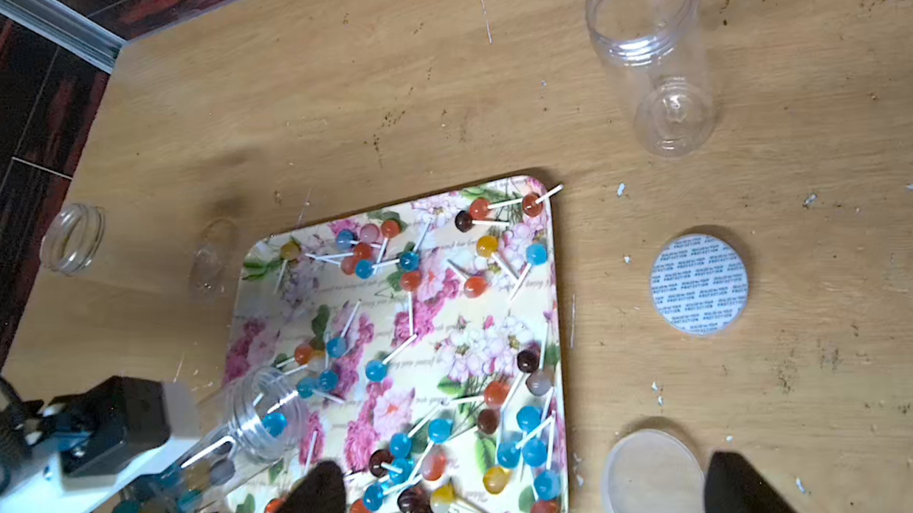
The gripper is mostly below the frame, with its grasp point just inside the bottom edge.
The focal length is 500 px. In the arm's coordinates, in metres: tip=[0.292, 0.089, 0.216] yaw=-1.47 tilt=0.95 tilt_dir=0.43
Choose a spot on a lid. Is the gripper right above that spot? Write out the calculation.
Lid: pixel (652, 487)
Spot straight below the gripper: (677, 456)
Offset right in the image ≈ -0.015 m
Offset up in the image ≈ -0.015 m
Image right, in the arm's axes = (cos(yaw), sin(yaw)) = (cos(-1.47), sin(-1.47)) = (0.101, -0.995)
Image up, in the arm's axes = (-sin(yaw), cos(yaw)) = (0.995, 0.101)
Move = offset right × image right + offset up × image up = -0.015 × (0.101, -0.995) + (-0.015) × (0.995, 0.101) = (-0.016, 0.013) m
New position = tip + move = (0.292, 0.089) + (-0.016, 0.013) = (0.276, 0.102) m
Length of the move = √((-0.016)² + 0.013²) = 0.021 m
Lined up (within 0.02 m)? 0.021 ≥ 0.02, so no
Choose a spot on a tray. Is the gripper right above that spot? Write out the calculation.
Tray: pixel (297, 300)
Spot straight below the gripper: (677, 456)
Offset right in the image ≈ -0.295 m
Offset up in the image ≈ 0.103 m
Image right, in the arm's axes = (cos(yaw), sin(yaw)) = (cos(-1.47), sin(-1.47)) = (0.101, -0.995)
Image up, in the arm's axes = (-sin(yaw), cos(yaw)) = (0.995, 0.101)
Move = offset right × image right + offset up × image up = -0.295 × (0.101, -0.995) + 0.103 × (0.995, 0.101) = (0.073, 0.304) m
New position = tip + move = (0.292, 0.089) + (0.073, 0.304) = (0.365, 0.393) m
Length of the move = √(0.073² + 0.304²) = 0.313 m
Lined up (within 0.02 m)? 0.313 ≥ 0.02, so no
